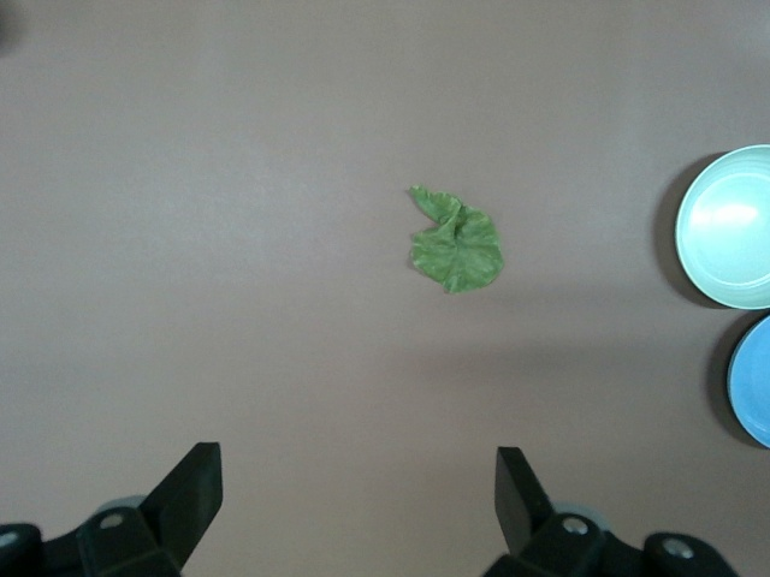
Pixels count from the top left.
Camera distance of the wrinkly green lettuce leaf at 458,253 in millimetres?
580 millimeters

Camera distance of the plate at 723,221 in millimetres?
573 millimeters

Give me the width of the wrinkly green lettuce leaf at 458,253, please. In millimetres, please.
106 millimeters

